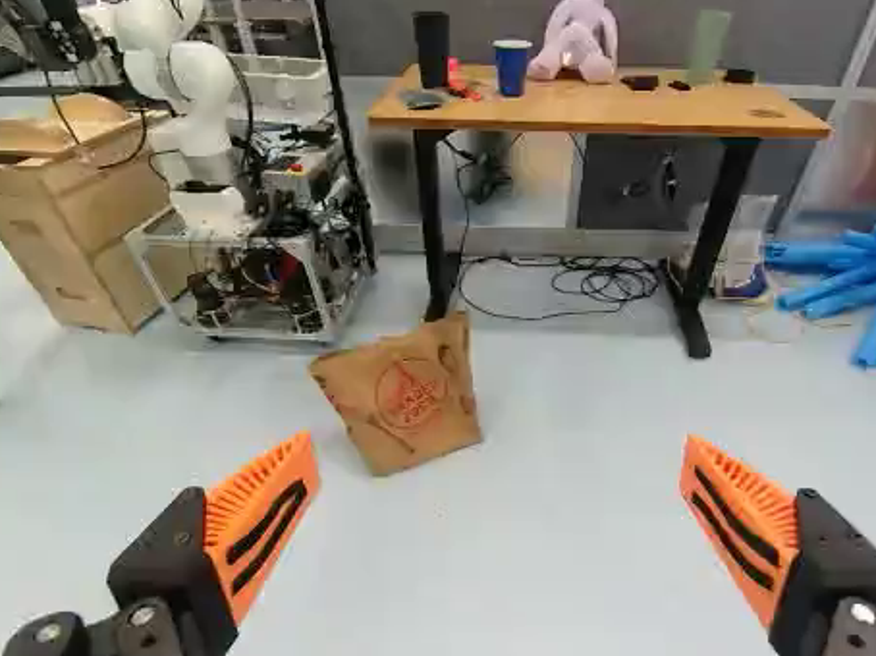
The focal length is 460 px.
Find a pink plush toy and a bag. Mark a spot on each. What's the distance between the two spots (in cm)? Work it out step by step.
Pink plush toy: pixel (581, 33), depth ≈ 122.5 cm
Bag: pixel (400, 392), depth ≈ 108.6 cm
Offset in the image plane ≈ 105.0 cm
Depth offset = 122.5 - 108.6 = 13.9 cm
Total distance = sqrt(offset in the image plane^2 + depth offset^2) = sqrt(105.0^2 + 13.9^2) = 105.9 cm
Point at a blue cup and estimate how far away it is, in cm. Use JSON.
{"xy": [512, 53], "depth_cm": 108.9}
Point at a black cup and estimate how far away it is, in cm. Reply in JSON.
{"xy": [431, 26], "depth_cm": 111.1}
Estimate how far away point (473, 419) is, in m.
1.164
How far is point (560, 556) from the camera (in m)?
0.991
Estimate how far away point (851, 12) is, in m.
1.343
